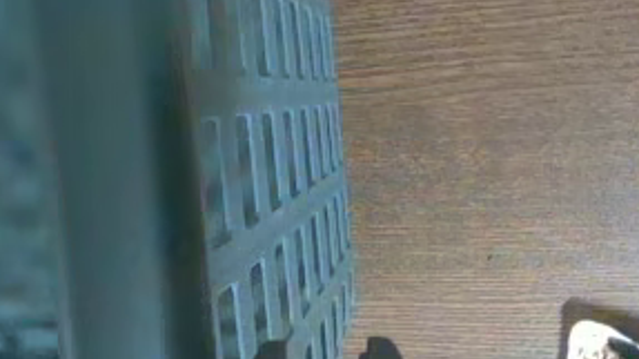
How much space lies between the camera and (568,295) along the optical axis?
34.1 cm

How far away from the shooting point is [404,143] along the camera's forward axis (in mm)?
352

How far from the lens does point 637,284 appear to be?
0.33 m

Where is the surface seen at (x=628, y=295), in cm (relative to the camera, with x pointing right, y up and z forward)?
(14.2, -5.3, 33.4)

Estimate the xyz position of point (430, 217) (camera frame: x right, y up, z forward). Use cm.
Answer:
(5.4, -1.8, 35.3)

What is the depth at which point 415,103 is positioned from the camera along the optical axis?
0.35 metres

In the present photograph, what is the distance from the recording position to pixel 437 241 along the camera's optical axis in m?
0.35

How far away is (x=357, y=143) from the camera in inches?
14.09

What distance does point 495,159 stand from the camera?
0.34 m

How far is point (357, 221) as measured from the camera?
363mm

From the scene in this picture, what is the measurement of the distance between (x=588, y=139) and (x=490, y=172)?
47 mm

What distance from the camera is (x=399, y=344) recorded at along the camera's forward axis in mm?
366

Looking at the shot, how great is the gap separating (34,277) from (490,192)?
0.810ft

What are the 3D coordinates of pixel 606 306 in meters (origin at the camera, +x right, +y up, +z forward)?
(0.133, -0.058, 0.337)
